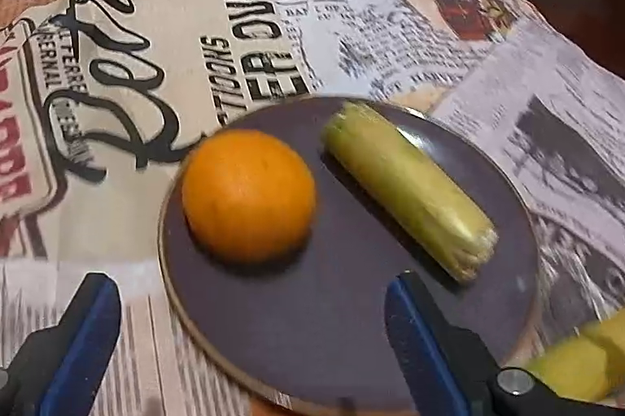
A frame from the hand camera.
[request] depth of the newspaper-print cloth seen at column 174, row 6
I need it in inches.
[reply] 16.9 inches
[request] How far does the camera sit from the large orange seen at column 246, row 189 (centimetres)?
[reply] 21.4 centimetres
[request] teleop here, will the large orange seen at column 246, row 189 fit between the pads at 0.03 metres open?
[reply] no
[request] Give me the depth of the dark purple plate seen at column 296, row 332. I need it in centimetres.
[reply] 21.3 centimetres
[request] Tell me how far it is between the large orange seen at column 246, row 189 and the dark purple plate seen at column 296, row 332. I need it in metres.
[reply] 0.068 metres
